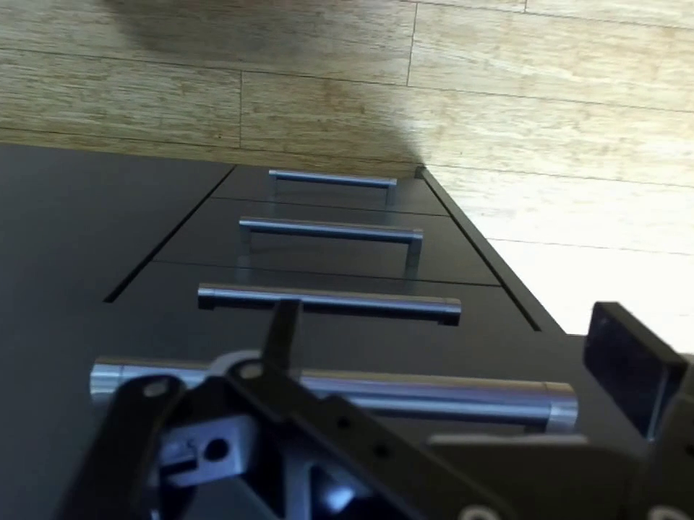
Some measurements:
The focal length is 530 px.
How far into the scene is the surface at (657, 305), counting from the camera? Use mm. 1145 millimetres
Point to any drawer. (382, 344)
